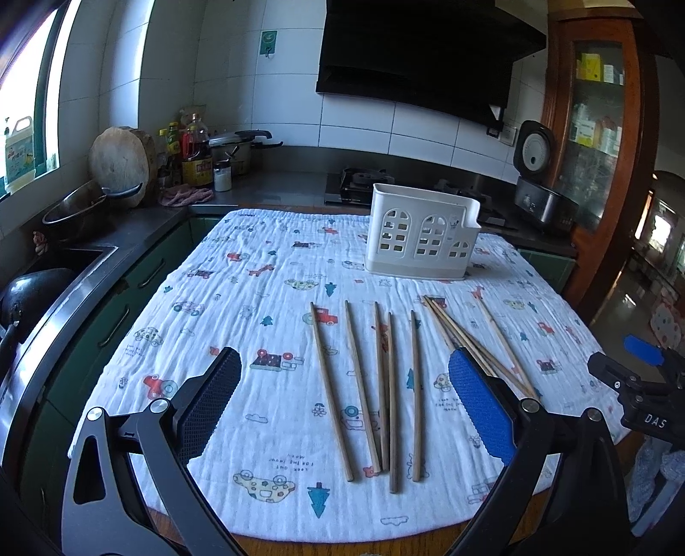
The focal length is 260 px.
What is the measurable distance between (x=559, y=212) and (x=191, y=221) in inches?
56.41

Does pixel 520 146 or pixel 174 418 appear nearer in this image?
pixel 174 418

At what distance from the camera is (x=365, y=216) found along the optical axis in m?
0.671

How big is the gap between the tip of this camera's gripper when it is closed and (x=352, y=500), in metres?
0.152

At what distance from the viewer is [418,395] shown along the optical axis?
25.1 cm

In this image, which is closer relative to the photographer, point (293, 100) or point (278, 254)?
point (278, 254)

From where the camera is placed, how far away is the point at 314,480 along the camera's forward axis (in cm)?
17.2

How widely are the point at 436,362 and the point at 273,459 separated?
0.214 meters

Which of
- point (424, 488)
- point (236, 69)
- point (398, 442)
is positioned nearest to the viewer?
point (424, 488)

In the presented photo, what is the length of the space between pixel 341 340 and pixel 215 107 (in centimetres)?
127.4

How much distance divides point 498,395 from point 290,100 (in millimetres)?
1286

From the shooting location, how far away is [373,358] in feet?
0.977

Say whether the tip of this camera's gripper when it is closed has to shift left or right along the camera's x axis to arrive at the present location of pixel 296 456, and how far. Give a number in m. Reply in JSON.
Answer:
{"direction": "left", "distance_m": 0.043}

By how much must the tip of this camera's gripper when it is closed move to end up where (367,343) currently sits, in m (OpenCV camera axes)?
(0.028, 0.048, 0.187)

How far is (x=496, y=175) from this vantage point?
1.195 metres

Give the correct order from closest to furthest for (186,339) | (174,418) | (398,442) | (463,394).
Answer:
(174,418)
(463,394)
(398,442)
(186,339)

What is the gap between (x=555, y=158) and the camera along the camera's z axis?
37.68 inches

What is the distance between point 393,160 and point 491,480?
4.063 ft

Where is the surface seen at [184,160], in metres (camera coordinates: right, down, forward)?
(-0.593, -0.426, 0.769)

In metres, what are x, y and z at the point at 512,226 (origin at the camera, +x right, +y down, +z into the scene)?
(0.666, -0.200, 0.893)

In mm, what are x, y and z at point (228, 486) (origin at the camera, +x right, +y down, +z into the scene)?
(-98, 176, 151)

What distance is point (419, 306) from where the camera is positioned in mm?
385

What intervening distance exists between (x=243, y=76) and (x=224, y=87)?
105mm

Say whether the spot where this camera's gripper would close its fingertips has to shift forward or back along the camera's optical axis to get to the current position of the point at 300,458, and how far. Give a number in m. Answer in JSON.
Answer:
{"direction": "forward", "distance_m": 0.058}

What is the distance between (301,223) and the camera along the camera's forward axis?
609mm

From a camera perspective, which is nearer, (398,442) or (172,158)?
(398,442)

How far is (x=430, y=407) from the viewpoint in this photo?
9.55 inches
